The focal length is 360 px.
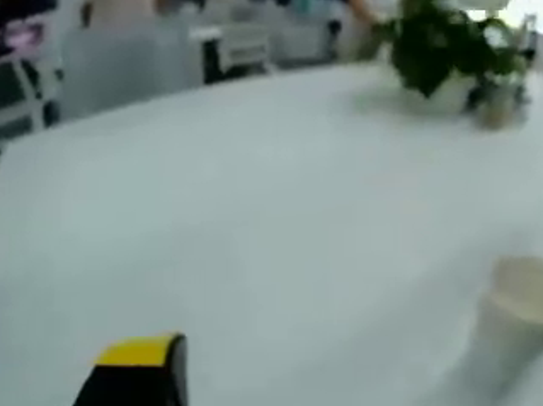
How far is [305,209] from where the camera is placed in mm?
500

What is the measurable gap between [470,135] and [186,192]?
2.003ft

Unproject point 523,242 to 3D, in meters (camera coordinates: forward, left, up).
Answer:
(0.391, -0.326, -0.057)

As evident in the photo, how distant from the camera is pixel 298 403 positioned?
0.262 meters

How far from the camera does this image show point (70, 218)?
1.694 feet

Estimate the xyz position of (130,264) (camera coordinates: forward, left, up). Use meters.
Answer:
(0.422, 0.178, -0.075)

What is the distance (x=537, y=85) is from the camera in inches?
47.91

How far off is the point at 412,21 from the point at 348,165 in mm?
419

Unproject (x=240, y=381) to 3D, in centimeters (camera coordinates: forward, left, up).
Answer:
(28.4, 3.3, -15.1)

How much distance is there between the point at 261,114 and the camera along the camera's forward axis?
86.8cm

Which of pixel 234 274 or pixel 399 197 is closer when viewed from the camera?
pixel 234 274

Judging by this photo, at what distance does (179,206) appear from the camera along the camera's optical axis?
1.733 feet

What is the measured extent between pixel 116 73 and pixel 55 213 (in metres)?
0.644

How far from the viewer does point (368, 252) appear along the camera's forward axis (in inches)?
16.27

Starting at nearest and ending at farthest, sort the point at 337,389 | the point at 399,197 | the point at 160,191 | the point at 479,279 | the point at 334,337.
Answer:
1. the point at 337,389
2. the point at 334,337
3. the point at 479,279
4. the point at 399,197
5. the point at 160,191

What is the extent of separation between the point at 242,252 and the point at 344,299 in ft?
0.456

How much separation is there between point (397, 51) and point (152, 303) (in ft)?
2.602

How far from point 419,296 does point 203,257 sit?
0.249 m

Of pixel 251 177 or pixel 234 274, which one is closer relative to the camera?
pixel 234 274

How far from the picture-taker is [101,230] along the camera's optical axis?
0.486 meters

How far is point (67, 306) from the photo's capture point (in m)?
0.360

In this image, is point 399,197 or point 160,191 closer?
point 399,197

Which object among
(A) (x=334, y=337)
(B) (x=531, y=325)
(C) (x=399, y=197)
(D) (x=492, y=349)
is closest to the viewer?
(B) (x=531, y=325)
